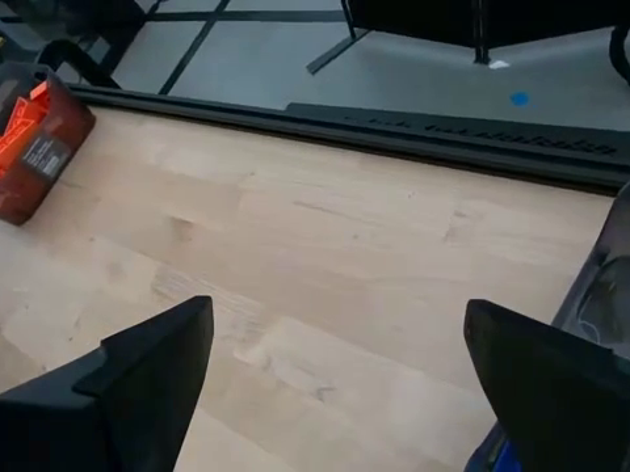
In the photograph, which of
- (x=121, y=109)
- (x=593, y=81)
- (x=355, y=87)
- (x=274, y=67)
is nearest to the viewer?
(x=121, y=109)

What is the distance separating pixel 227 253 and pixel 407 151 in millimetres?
182

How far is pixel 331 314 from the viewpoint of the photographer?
325mm

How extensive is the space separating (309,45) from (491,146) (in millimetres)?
1654

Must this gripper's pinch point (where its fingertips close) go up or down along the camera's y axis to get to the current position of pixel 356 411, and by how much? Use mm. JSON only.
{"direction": "down", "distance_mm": 101}

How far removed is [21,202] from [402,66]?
4.504ft

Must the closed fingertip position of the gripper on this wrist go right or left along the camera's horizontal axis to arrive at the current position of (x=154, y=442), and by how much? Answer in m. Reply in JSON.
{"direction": "left", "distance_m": 0.036}

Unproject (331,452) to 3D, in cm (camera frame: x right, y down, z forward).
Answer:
(1.1, 14.6, 28.2)

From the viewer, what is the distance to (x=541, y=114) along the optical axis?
1272 millimetres

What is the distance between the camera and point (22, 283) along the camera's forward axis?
47.3 centimetres

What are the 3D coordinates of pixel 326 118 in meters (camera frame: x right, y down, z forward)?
(0.010, -0.110, 0.396)

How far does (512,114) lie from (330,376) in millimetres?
1256

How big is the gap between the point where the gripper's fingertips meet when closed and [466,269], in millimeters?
218

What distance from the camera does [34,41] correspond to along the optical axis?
2095 mm

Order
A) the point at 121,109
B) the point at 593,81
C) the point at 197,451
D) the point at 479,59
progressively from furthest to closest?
the point at 479,59 → the point at 593,81 → the point at 121,109 → the point at 197,451

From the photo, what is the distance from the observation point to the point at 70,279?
44.8cm

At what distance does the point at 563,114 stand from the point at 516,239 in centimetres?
116.9

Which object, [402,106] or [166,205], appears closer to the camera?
[166,205]

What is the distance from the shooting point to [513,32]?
4.411 ft

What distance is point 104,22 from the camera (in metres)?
2.258

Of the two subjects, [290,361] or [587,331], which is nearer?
[587,331]

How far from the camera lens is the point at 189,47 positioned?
2131mm

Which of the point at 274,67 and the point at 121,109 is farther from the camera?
the point at 274,67

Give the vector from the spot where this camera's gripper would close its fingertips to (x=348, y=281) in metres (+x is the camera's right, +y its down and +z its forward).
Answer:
(0.018, 0.016, 0.223)

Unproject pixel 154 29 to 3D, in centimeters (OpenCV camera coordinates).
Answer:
(-90.5, -116.2, 234.8)

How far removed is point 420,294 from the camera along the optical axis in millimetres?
307

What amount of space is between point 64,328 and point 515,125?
2.167ft
